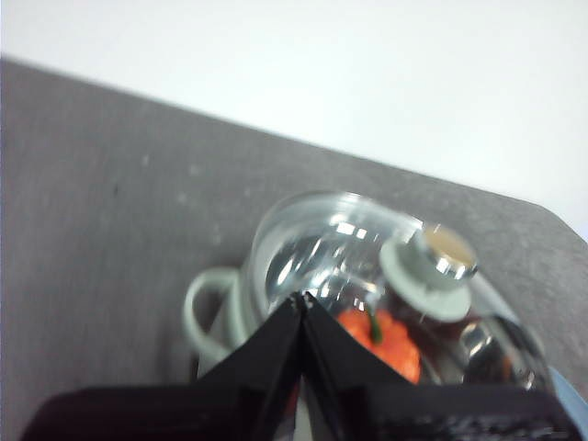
Let me know how far beyond the orange pumpkin @ [386, 338] the spot at pixel [236, 37] sits along the viewing direction.
A: 36.3 centimeters
B: 24.3 centimeters
A
What's the depth of the lid @ [311, 243] in this frame?
A: 37.0 centimeters
B: 58.7 centimeters
A
Could you estimate how far the spot at pixel [90, 353] is from the camera?
A: 11.4 centimeters
B: 58.7 centimeters
C: 34.0 centimeters
D: 19.7 centimeters
C
Is the spot at pixel [101, 182] set back farther from the camera than the spot at pixel [312, 71]?
A: Yes
B: No
B
I want to know how far the spot at pixel [419, 15] is from the camera.
A: 73.4 centimeters
B: 35.8 centimeters
A
